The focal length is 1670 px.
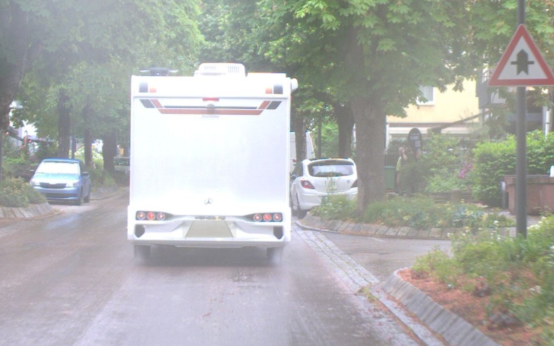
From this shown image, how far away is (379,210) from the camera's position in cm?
3381

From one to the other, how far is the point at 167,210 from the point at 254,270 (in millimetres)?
1422

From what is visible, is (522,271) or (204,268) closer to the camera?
(522,271)

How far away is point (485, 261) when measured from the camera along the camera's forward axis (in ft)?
59.7

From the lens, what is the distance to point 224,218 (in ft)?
73.2

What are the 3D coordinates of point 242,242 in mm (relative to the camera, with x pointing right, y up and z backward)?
(-463, -934, -22413)

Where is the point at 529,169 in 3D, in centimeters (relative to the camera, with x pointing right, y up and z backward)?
(652, 8, -4318)

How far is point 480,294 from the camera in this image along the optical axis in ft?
50.7

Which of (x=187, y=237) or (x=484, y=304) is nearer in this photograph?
(x=484, y=304)

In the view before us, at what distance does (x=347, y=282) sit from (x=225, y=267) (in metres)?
2.75

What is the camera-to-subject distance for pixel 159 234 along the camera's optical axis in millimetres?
22368

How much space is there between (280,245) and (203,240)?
104cm

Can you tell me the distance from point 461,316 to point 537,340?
7.34 ft

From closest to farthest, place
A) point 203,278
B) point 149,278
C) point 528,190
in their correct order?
point 149,278 → point 203,278 → point 528,190

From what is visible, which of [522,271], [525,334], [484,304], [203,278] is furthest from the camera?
[203,278]

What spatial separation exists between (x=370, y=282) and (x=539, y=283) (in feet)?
17.5

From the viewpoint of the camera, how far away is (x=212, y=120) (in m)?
22.5

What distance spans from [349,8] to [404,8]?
3.93 feet

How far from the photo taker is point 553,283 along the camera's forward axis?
14.5 m

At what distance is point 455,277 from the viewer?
16778mm

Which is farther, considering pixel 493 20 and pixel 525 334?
pixel 493 20

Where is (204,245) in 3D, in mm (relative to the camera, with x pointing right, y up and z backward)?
(-984, -974, -22397)

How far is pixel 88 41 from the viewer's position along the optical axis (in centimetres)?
3965
